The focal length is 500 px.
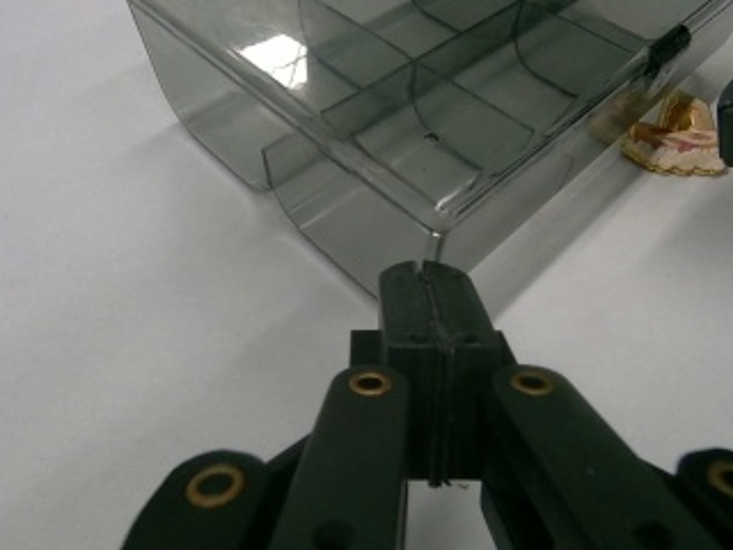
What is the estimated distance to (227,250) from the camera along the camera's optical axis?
150mm

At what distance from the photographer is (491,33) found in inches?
7.13

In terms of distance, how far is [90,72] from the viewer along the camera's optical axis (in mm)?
195

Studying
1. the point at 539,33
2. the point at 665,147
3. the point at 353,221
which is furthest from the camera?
the point at 539,33

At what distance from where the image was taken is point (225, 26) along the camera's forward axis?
17.2 cm

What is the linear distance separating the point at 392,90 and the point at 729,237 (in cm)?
11.8

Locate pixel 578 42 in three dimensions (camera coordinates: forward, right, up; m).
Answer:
(0.182, 0.078, 0.086)

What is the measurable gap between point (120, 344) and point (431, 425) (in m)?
0.095

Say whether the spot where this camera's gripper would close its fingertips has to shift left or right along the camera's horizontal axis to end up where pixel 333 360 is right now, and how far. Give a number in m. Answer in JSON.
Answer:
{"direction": "left", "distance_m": 0.019}

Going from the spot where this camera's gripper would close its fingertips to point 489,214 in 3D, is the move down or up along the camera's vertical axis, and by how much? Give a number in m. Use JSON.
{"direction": "up", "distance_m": 0.021}

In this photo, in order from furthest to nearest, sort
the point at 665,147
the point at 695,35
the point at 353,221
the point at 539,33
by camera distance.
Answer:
the point at 539,33
the point at 665,147
the point at 695,35
the point at 353,221

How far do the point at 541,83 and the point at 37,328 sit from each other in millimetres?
193

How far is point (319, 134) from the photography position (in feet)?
0.362

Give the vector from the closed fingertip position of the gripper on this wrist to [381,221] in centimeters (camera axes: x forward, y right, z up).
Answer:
(-0.6, -0.7, 1.9)

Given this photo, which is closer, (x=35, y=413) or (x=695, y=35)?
(x=35, y=413)

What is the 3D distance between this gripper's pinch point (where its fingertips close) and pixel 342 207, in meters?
0.029

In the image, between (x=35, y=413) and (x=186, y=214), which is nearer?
(x=35, y=413)

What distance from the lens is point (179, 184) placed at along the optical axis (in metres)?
0.164

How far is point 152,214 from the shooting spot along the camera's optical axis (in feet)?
0.516

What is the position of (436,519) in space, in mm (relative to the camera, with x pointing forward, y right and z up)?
(111, 16, -55)

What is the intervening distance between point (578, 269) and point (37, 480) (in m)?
0.152

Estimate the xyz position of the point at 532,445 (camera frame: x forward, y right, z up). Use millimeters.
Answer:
(55, 19, -19)

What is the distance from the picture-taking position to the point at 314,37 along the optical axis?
193 mm

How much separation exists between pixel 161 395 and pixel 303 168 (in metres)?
0.067

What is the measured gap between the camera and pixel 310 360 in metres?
0.131

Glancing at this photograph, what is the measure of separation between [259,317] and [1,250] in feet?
0.271

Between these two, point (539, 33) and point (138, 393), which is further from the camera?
point (539, 33)
